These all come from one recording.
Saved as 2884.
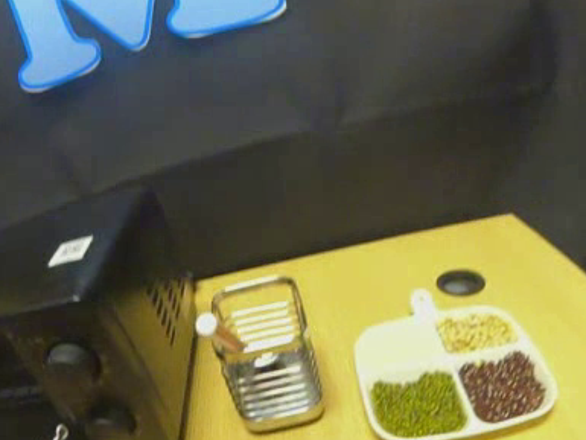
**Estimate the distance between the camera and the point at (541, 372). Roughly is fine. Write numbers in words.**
three hundred forty-one millimetres

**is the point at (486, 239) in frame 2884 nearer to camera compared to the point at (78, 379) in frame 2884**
no

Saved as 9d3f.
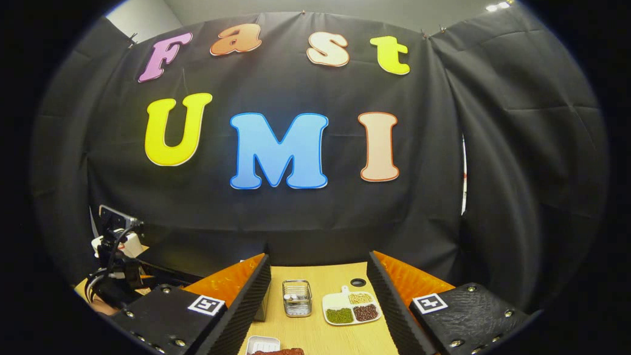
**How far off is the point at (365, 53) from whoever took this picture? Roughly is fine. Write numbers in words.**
six hundred forty-five millimetres

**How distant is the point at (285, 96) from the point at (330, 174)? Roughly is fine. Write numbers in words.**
three hundred fifty-one millimetres

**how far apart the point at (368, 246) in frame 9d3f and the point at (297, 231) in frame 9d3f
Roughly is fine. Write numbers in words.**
two hundred seventy-nine millimetres

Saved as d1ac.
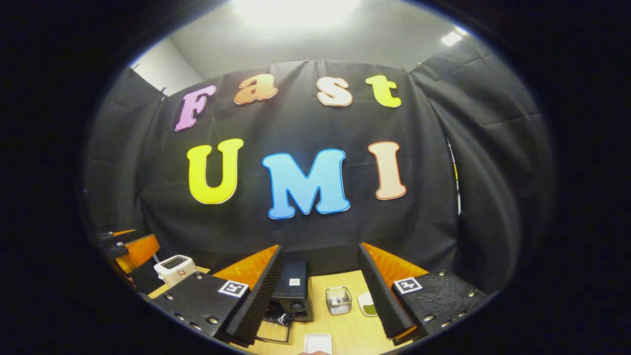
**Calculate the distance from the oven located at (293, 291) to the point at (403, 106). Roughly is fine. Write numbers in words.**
one thousand nine millimetres

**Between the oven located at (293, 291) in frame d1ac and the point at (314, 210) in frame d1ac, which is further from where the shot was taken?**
the point at (314, 210) in frame d1ac

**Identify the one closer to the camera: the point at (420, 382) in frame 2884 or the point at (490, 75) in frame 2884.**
the point at (420, 382) in frame 2884

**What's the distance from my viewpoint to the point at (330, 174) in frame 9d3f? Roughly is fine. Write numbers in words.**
six hundred fifty millimetres

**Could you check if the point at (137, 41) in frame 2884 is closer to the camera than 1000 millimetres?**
yes

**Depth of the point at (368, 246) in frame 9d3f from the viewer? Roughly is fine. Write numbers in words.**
six hundred seventy-eight millimetres

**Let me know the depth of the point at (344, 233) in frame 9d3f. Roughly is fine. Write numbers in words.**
six hundred sixty-five millimetres

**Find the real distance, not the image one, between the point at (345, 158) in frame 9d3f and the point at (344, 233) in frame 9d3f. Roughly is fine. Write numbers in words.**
three hundred two millimetres

